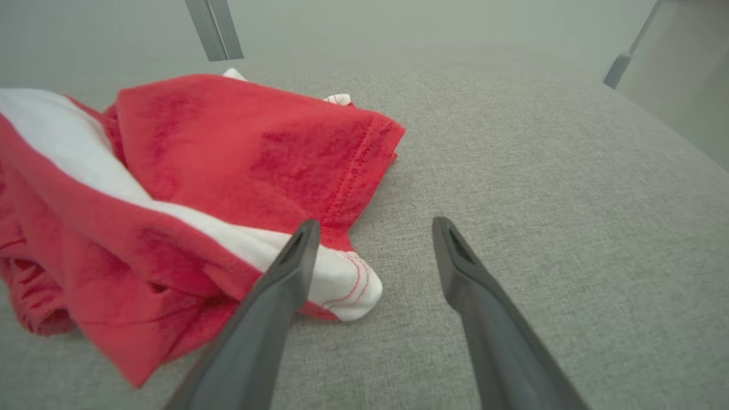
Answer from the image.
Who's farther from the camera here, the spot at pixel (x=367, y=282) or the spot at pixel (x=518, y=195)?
the spot at pixel (x=518, y=195)
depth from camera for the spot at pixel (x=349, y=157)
about 132 millimeters
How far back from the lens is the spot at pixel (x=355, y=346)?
about 121 millimeters
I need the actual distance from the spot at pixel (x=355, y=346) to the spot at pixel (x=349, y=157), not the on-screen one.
about 84 millimeters
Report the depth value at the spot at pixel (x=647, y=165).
about 199 millimeters
